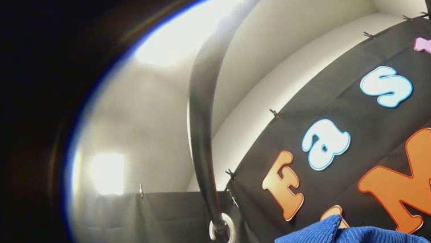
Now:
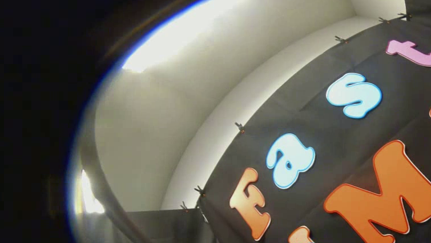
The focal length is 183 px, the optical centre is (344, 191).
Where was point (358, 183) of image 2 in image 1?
[391, 165]
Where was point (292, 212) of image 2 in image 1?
[326, 192]
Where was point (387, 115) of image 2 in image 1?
[418, 106]
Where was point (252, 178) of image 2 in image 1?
[287, 160]
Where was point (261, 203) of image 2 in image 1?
[294, 184]
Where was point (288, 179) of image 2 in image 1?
[323, 161]
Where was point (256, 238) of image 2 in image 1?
[287, 218]
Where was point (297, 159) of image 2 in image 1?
[333, 143]
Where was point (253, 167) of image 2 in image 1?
[288, 150]
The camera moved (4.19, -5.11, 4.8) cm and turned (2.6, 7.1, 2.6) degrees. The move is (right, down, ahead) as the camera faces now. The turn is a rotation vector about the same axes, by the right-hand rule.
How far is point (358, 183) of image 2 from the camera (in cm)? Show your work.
Match in image 1: (391, 165)
Lens distortion: too large to triangulate
Estimated depth: about 67.0 cm
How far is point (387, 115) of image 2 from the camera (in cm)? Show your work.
Match in image 1: (418, 106)
Lens distortion: too large to triangulate
Estimated depth: about 65.5 cm
